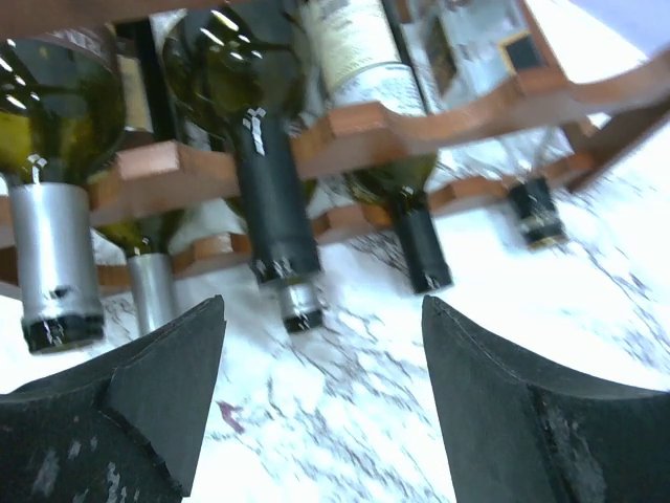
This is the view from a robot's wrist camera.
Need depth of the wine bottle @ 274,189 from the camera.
about 17.4cm
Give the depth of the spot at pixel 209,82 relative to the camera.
about 17.8cm
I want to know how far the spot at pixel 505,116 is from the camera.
about 20.8cm
